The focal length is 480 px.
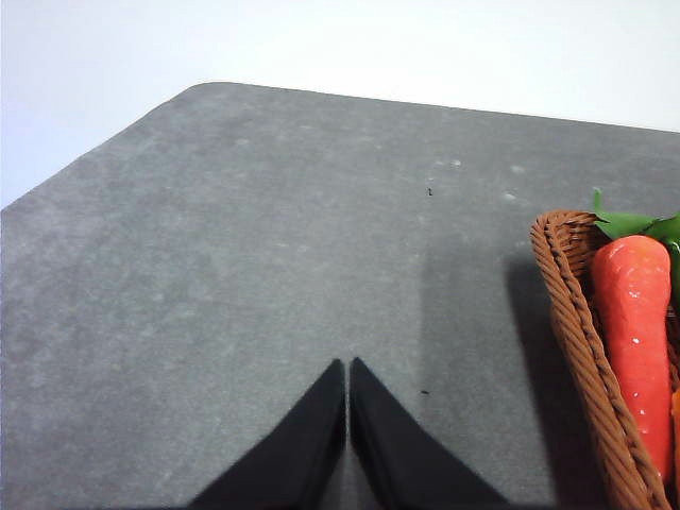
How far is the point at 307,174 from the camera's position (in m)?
0.496

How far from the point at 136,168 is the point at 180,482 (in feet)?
1.143

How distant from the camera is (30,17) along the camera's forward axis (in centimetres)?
72.4

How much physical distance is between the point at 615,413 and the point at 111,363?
10.00 inches

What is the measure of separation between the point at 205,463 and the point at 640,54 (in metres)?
0.719

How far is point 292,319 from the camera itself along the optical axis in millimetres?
316

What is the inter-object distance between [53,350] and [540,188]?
17.74 inches

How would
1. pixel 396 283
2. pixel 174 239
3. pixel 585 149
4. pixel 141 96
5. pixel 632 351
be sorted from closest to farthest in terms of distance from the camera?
pixel 632 351 → pixel 396 283 → pixel 174 239 → pixel 585 149 → pixel 141 96

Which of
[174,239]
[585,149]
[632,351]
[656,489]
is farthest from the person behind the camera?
[585,149]

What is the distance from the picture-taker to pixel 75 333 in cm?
29.1

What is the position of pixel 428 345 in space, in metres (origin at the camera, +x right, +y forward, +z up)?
(0.047, 0.305, -0.058)

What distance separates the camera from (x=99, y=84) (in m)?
0.769

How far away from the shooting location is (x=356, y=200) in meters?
0.458

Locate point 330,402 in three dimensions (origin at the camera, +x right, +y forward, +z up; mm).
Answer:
(-5, 101, -31)

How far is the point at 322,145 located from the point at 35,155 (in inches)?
22.85

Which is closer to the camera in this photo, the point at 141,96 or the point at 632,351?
the point at 632,351

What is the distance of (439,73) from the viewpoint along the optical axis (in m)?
0.695

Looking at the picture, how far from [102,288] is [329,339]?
159mm

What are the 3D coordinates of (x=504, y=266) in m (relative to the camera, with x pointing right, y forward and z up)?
(0.119, 0.383, -0.009)

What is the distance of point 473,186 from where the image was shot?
499mm

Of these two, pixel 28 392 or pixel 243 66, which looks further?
pixel 243 66

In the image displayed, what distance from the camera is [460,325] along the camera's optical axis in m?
0.322

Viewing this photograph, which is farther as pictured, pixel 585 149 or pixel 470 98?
pixel 470 98
